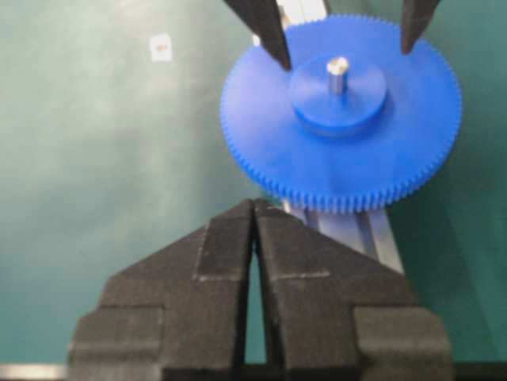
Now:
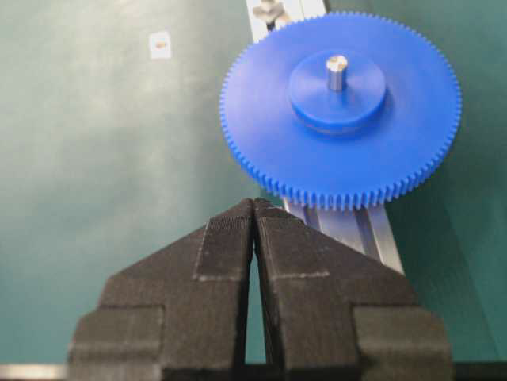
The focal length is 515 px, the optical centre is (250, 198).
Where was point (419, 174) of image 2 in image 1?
[419, 177]
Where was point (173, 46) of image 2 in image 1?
[173, 49]
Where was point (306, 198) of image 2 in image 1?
[307, 200]
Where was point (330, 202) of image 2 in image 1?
[330, 205]
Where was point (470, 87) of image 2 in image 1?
[470, 90]
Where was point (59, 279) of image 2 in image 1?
[59, 281]
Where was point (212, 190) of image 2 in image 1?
[213, 191]
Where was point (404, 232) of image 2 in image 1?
[404, 234]
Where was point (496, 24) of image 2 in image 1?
[495, 28]
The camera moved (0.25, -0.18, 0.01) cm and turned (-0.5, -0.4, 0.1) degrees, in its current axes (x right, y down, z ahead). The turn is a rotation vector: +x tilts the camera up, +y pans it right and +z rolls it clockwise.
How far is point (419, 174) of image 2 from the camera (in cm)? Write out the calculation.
In image 1: (419, 177)
Lens distortion: small
Without the rotation = (419, 177) rotated by (0.5, 0.4, -0.1) degrees = (423, 172)
Shift in x = 423 - 419 = 4 px, too small to triangulate
Depth ~ 28.1 cm
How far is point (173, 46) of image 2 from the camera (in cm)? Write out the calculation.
In image 1: (173, 49)
Lens distortion: small
Without the rotation = (173, 49) rotated by (0.5, 0.4, -0.1) degrees = (176, 44)
Shift in x = 176 - 173 = 3 px, too small to triangulate
Depth ~ 42.8 cm
